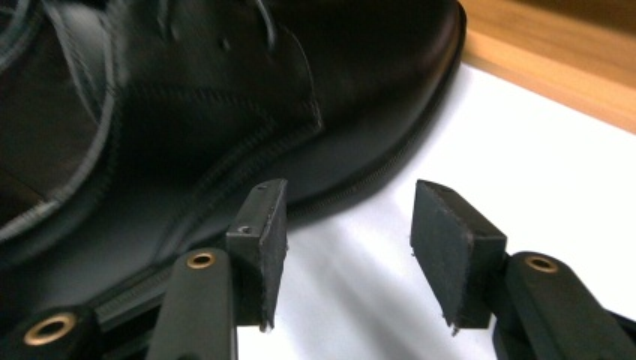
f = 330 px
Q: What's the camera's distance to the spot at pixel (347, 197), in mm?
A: about 172 millimeters
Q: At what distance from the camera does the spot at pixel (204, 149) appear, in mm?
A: about 120 millimeters
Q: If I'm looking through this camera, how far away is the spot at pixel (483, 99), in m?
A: about 0.194 meters
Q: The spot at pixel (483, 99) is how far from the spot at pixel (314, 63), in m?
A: about 0.116 meters
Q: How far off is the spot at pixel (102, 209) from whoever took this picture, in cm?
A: about 11.3 centimeters
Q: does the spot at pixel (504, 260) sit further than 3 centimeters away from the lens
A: yes
